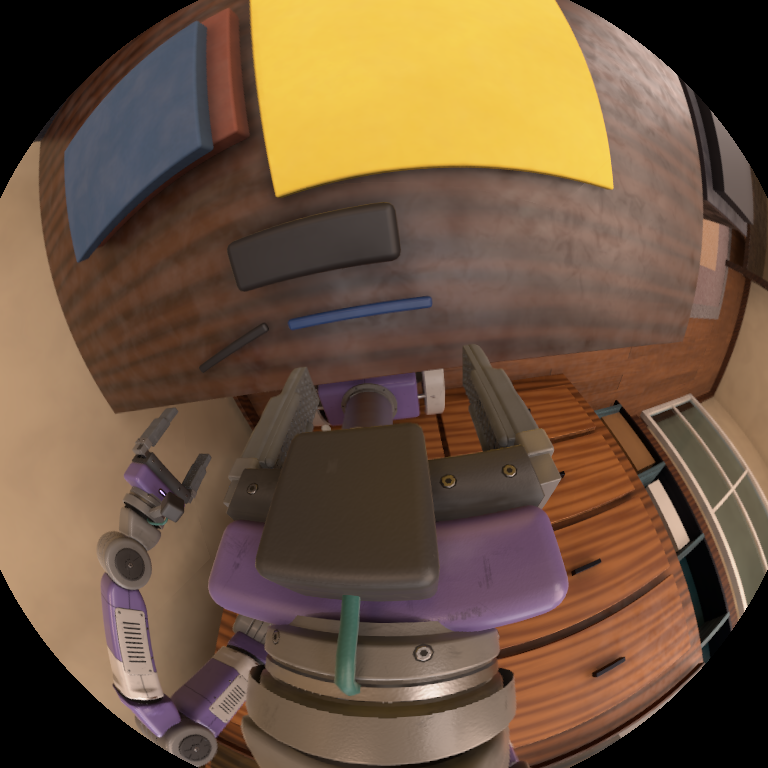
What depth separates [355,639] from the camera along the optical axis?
28mm

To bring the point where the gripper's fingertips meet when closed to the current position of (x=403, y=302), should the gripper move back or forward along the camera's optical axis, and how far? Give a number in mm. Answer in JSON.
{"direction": "forward", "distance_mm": 127}

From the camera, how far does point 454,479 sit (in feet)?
0.213

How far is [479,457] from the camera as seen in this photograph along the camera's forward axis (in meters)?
0.069

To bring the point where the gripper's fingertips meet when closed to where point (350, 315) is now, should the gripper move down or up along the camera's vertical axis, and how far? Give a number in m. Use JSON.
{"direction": "up", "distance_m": 0.075}

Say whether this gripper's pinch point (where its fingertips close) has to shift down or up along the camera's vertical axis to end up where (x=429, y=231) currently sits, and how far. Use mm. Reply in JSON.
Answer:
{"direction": "up", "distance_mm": 161}

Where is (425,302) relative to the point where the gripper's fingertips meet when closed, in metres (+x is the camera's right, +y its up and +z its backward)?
(0.047, 0.088, -0.126)

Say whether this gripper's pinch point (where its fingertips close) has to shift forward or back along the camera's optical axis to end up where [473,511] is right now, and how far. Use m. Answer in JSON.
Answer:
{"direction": "back", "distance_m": 0.102}

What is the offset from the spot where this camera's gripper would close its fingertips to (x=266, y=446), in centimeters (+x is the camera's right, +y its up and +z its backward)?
(-5.2, -3.3, 5.7)

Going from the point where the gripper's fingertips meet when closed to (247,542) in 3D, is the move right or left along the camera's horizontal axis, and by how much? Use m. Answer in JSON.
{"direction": "left", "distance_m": 0.039}

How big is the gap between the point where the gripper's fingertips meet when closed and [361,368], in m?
0.194

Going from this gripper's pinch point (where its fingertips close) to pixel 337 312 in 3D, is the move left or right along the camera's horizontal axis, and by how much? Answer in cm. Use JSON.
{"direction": "left", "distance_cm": 5.6}

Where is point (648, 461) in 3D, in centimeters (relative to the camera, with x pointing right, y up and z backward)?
(163.3, -47.8, -92.7)

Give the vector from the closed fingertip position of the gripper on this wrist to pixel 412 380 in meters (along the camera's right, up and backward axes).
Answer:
(0.092, 0.006, -0.681)

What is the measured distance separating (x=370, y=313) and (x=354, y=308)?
20 millimetres

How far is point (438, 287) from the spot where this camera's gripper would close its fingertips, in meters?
0.175

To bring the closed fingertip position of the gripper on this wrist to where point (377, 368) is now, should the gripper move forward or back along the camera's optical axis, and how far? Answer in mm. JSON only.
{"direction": "forward", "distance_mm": 190}

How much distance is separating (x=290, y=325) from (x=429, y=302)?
171 millimetres

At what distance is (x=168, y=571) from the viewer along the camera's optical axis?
566 mm
